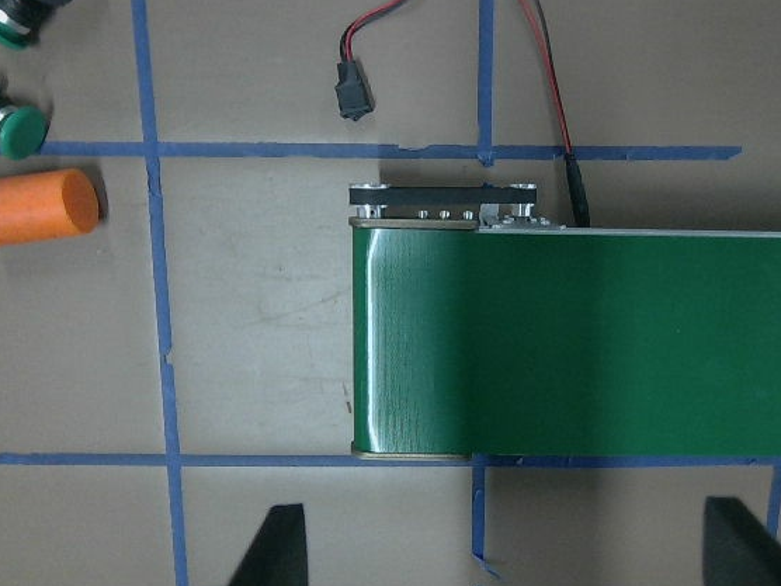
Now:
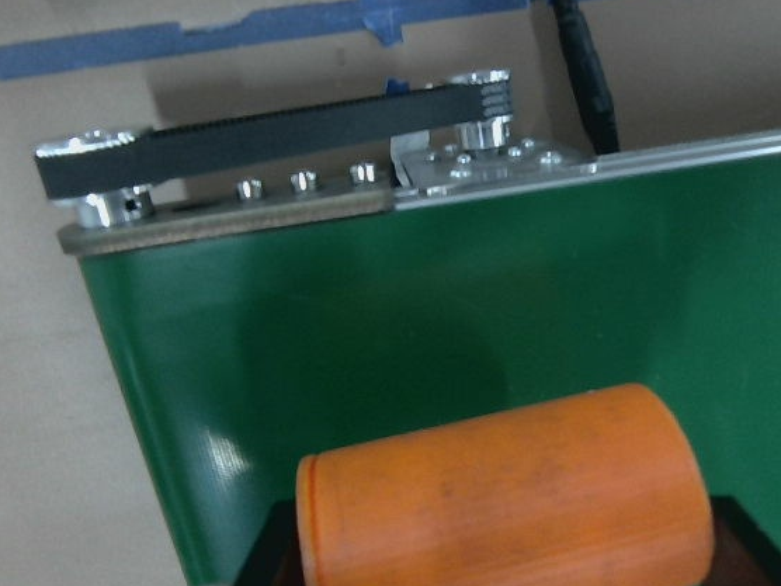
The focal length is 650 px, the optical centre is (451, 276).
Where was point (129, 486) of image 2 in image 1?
hidden
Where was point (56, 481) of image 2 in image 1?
hidden
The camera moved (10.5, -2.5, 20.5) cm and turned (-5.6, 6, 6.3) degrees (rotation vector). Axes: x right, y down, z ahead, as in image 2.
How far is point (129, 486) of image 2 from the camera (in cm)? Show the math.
In image 1: hidden, so can't triangulate
Estimated depth ~ 27.2 cm
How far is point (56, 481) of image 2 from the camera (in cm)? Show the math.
In image 1: hidden, so can't triangulate
Estimated depth ~ 26.7 cm
